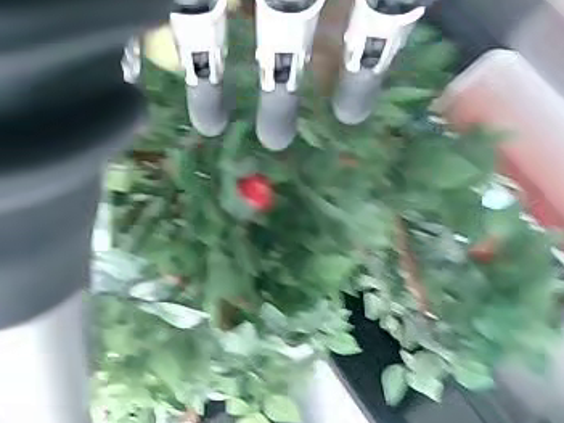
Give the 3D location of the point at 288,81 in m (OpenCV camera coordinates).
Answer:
(0.002, -0.043, 0.173)

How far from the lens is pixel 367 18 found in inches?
5.10

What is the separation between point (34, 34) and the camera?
0.06 meters

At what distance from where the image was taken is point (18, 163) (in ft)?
0.28

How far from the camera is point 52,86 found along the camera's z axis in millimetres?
84

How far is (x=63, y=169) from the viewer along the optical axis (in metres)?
0.09

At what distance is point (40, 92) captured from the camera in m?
0.08

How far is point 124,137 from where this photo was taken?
0.09m

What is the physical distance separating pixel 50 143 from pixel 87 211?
0.03 m

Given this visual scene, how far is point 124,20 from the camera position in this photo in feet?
0.21

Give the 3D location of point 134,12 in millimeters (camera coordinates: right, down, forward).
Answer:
(-19, -26, 66)

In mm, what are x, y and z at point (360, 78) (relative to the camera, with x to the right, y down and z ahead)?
(23, -40, 161)

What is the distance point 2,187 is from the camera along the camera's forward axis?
8.5 centimetres
